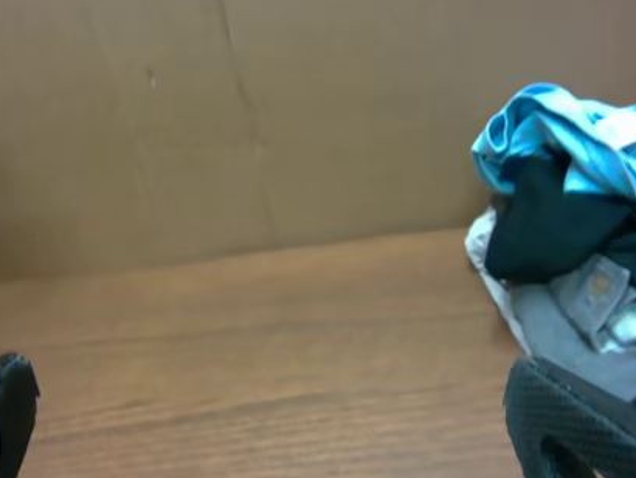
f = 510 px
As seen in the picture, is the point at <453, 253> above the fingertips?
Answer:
Yes.
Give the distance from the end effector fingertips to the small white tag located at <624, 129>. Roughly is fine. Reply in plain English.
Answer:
The small white tag located at <624, 129> sits 15 inches from the gripper's fingertips.
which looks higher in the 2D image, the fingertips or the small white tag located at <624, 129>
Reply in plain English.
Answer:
In the 2D image, the small white tag located at <624, 129> appears higher than the fingertips.
